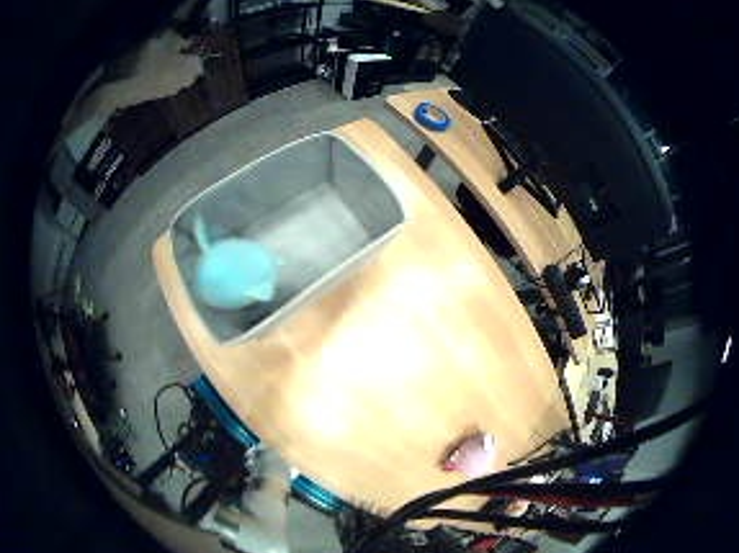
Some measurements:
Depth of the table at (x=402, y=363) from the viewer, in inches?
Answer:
Approximately 15.8 inches.
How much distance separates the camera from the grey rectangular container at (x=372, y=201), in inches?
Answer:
Depth: 13.6 inches.
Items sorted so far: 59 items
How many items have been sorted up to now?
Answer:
59 items
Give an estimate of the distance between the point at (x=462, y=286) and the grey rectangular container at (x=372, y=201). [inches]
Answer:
Around 12.2 inches, point to point.
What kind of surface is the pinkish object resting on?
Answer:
It is resting on a light wooden tabletop.
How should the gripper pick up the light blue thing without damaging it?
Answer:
Grip it gently around its rounded body
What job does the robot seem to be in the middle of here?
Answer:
Moving objects into or out of a bin
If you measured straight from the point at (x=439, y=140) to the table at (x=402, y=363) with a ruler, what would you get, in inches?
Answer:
Looks like 24.2 inches.
